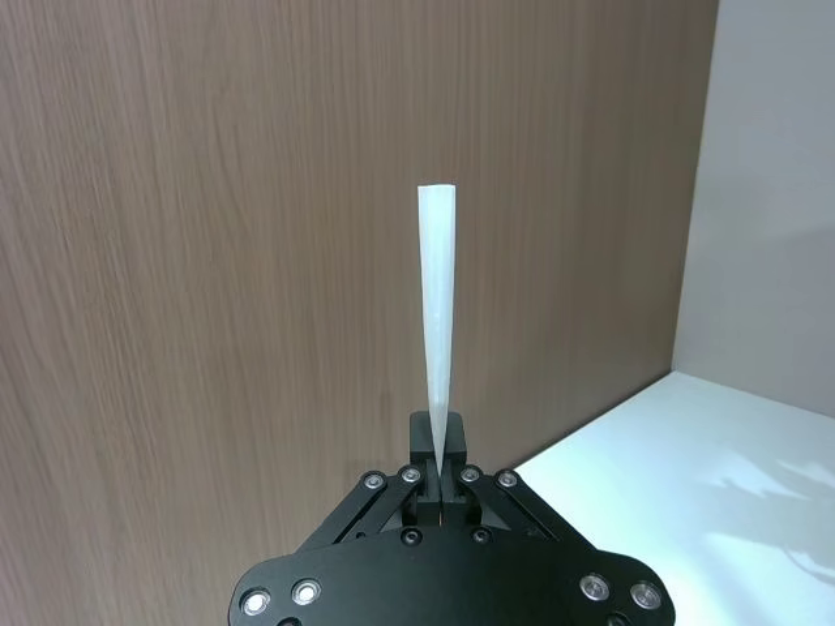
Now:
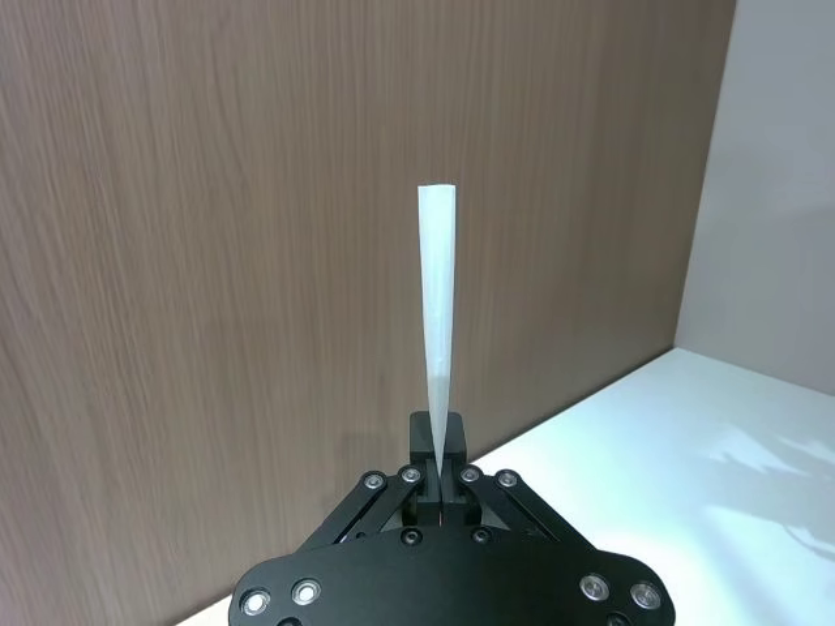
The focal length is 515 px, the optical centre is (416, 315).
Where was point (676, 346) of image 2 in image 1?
[674, 369]
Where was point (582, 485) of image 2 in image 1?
[582, 513]
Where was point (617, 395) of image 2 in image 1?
[616, 420]
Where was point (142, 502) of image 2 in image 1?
[149, 542]
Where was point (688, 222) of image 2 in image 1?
[680, 247]
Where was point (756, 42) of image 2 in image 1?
[737, 75]
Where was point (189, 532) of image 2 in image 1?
[195, 570]
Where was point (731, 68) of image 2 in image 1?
[715, 99]
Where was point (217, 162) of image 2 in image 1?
[218, 215]
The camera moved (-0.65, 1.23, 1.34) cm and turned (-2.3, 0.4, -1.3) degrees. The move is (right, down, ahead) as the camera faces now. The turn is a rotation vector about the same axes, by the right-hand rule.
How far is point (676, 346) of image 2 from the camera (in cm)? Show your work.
Match in image 1: (674, 369)
Lens distortion: small
Corrected for the turn = (674, 369) rotated by (2.3, -0.4, 1.3) degrees = (668, 354)
Shift in x = 668 - 676 = -8 px, too small to triangulate
Depth by eye: about 80.6 cm
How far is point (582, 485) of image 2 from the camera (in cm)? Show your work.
Match in image 1: (582, 513)
Lens distortion: small
Corrected for the turn = (582, 513) rotated by (2.3, -0.4, 1.3) degrees = (571, 493)
Shift in x = 571 - 582 = -11 px
Pixels from centre = 571 - 416 = 155 px
Depth = (focal length * move right - pixels from centre * move ahead) / shift = (515 * (-0.65) - 155 * 1.34) / (-11) = (-334.75 - 207.7) / (-11) = -542.45 / (-11) = 49.3 cm
